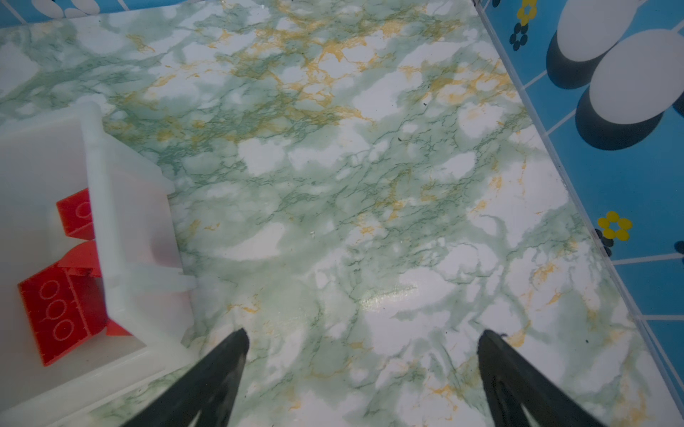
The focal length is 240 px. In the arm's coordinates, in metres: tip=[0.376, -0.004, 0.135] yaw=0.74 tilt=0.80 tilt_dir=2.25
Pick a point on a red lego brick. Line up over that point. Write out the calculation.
Red lego brick: pixel (82, 224)
Where the gripper would land: (348, 318)
Error right in the image ~ -0.215 m
Error up in the image ~ 0.067 m
Image right, in the arm's axes = (cos(yaw), sin(yaw)) = (cos(0.74), sin(0.74)) = (0.738, 0.674)
Image up, in the arm's axes = (-sin(yaw), cos(yaw)) = (-0.674, 0.738)
Move = error right * image right + error up * image up = -0.215 * (0.738, 0.674) + 0.067 * (-0.674, 0.738) = (-0.204, -0.095) m
Target = tip + move = (0.376, -0.004) + (-0.204, -0.095) = (0.172, -0.099) m
Length of the move = sqrt((-0.204)**2 + (-0.095)**2) = 0.225 m
Lined up already (within 0.02 m)? 0.225 >= 0.02, so no
